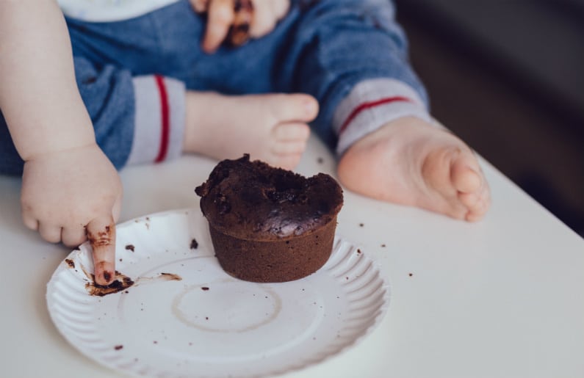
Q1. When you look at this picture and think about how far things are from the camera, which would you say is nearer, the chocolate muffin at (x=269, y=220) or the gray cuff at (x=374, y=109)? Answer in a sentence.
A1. Comparing how far the chocolate muffin at (x=269, y=220) and the gray cuff at (x=374, y=109) are from the camera, the nearer is the chocolate muffin.

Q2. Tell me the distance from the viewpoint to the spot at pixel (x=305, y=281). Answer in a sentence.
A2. From the viewpoint of this photo, the spot at pixel (x=305, y=281) is 55.4 cm away.

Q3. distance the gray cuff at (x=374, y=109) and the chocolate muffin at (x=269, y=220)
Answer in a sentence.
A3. The vector from the gray cuff at (x=374, y=109) to the chocolate muffin at (x=269, y=220) has a length of 18.7 cm.

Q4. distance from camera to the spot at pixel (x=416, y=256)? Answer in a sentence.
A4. The estimated depth of the spot at pixel (x=416, y=256) from the camera is 59.1 cm.

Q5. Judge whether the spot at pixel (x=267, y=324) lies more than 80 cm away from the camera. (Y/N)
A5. N

